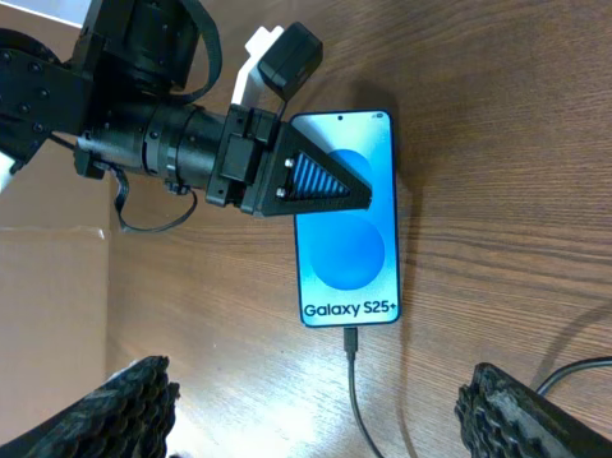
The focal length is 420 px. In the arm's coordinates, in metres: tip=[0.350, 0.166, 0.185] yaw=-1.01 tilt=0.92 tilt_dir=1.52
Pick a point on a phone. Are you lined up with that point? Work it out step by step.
Phone: pixel (344, 237)
Going straight down, the gripper lands at: (582, 304)
Error right in the picture ~ -0.137 m
Error up in the picture ~ 0.038 m
Picture right, in the arm's axes = (cos(yaw), sin(yaw)) = (cos(-1.01), sin(-1.01)) = (0.532, -0.847)
Picture up, in the arm's axes = (-sin(yaw), cos(yaw)) = (0.847, 0.532)
Move = error right * picture right + error up * picture up = -0.137 * (0.532, -0.847) + 0.038 * (0.847, 0.532) = (-0.041, 0.136) m
Goal = tip + move = (0.350, 0.166) + (-0.041, 0.136) = (0.309, 0.302) m
Length of the move = sqrt((-0.041)**2 + 0.136**2) = 0.142 m
Lined up (within 0.02 m)? 0.142 >= 0.02, so no
